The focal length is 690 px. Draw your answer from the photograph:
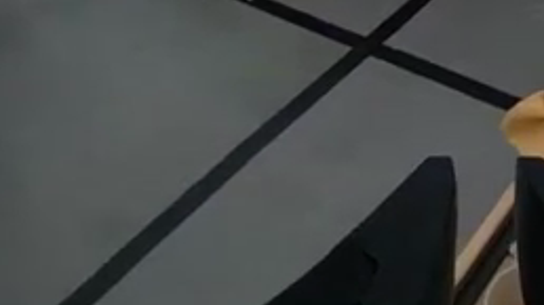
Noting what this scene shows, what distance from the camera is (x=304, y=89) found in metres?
2.27

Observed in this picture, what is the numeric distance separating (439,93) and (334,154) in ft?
1.33

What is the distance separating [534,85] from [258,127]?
88.2cm

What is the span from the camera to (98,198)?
6.868 feet

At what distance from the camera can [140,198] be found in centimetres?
206.1

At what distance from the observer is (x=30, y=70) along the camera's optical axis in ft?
8.49

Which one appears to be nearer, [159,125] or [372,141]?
[372,141]

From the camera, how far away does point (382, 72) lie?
2.26 m

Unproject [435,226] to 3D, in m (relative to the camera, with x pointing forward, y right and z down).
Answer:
(0.079, 0.019, 0.009)

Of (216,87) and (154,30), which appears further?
(154,30)

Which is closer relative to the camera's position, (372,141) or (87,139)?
(372,141)

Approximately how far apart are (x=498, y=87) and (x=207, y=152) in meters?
0.92

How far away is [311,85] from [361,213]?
0.58 m

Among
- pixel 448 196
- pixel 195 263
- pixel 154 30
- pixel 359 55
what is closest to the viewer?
pixel 448 196

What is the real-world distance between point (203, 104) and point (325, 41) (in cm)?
48.3

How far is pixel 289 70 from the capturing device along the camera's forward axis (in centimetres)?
235.6

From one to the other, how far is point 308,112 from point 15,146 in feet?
2.92

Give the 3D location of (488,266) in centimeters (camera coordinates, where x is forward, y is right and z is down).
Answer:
(67.5, 21.6, 11.7)

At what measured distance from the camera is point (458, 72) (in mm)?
2183

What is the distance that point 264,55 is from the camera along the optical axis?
7.995ft

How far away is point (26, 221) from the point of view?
208.1 centimetres

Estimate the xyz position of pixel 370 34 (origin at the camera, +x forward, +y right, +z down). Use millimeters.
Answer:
(2413, 346, -420)

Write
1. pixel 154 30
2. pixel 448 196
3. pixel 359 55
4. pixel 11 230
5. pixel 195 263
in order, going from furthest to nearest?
pixel 154 30
pixel 359 55
pixel 11 230
pixel 195 263
pixel 448 196
